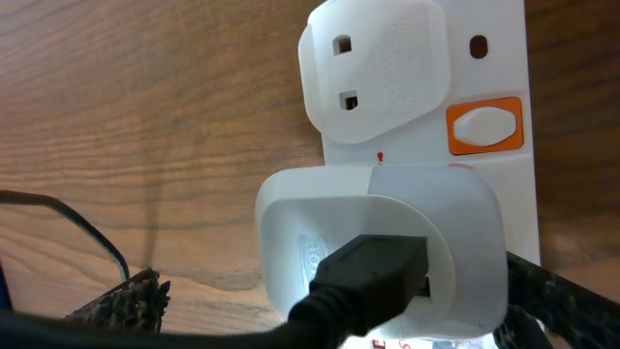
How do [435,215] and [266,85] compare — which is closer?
[435,215]

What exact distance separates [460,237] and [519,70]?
2.20 inches

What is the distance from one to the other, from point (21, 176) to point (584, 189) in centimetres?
37.1

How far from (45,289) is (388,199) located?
0.335 meters

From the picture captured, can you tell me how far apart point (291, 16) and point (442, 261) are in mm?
120

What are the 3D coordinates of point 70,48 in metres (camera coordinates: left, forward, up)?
(0.161, 0.212, 0.084)

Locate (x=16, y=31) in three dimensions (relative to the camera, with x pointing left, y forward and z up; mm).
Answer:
(220, 236, 107)

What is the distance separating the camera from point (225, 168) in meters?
0.168

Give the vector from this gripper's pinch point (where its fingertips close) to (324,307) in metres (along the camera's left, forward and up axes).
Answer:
(-0.003, -0.051, 0.016)

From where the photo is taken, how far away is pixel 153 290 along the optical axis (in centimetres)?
9.5

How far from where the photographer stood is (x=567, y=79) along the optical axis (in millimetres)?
101

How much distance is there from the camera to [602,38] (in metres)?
0.096

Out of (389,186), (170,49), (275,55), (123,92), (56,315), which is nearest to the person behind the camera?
(389,186)

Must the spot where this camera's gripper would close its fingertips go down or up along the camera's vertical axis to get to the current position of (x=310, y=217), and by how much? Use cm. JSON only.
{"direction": "up", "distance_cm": 2.3}

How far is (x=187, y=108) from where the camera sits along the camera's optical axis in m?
0.174

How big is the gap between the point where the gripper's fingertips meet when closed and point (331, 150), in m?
0.047

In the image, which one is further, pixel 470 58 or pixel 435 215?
pixel 470 58

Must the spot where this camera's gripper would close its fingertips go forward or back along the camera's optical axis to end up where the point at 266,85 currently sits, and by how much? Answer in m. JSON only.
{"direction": "forward", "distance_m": 0.056}

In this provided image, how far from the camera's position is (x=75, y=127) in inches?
8.74

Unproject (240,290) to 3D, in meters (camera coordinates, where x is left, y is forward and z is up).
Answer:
(0.037, 0.175, -0.066)

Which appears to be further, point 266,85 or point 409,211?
point 266,85

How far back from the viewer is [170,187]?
0.188 m

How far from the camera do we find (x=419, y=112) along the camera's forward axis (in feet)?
0.313

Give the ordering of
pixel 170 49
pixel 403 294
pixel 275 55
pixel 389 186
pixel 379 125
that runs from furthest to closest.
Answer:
pixel 170 49 > pixel 275 55 > pixel 379 125 > pixel 389 186 > pixel 403 294

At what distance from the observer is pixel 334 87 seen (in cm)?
10.5

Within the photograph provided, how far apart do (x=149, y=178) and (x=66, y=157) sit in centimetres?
9.1
